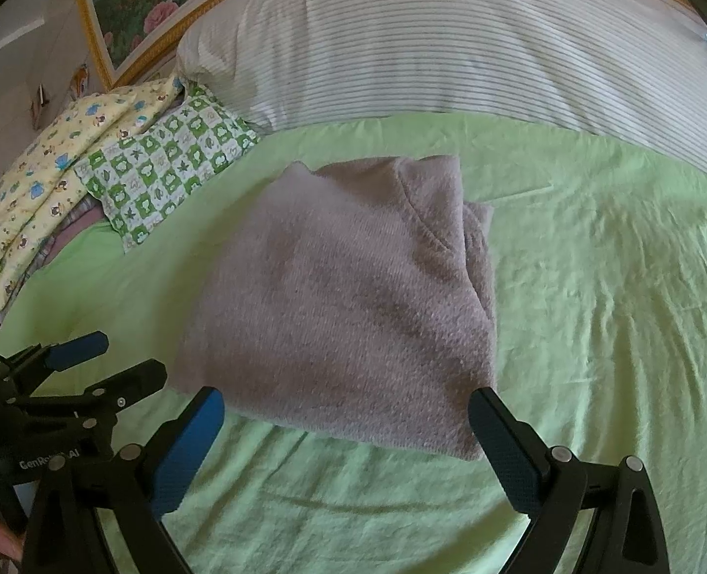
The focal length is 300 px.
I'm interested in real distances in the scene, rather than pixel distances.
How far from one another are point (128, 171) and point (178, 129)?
0.129 m

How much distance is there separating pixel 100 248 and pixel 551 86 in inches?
31.84

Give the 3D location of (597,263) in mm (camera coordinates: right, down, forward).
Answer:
(240, -27, 228)

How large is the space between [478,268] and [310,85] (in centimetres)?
44.5

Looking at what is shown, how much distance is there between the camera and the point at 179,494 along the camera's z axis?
0.059 m

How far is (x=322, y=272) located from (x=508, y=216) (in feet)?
0.697

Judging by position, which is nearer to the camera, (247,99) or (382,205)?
(382,205)

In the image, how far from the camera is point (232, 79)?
451mm

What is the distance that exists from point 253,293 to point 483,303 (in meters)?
0.150

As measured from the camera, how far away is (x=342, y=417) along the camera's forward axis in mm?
150

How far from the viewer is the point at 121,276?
0.400 metres

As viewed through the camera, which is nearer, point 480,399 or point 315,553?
point 480,399

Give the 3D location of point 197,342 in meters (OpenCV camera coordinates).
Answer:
(-0.109, 0.038, 0.191)

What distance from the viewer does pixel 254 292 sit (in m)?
0.200

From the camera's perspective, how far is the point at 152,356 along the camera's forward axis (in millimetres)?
258

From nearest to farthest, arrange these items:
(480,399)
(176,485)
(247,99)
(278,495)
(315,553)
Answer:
(176,485), (480,399), (315,553), (278,495), (247,99)

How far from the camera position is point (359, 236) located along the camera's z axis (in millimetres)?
213

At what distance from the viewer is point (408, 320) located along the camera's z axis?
167 mm

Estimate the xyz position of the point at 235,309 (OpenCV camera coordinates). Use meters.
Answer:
(-0.080, 0.015, 0.196)

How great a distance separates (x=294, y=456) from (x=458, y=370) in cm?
11.5

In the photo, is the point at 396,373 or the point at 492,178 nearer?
the point at 396,373

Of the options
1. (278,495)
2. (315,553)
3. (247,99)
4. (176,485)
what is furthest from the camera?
(247,99)

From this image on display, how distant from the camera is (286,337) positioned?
0.178m
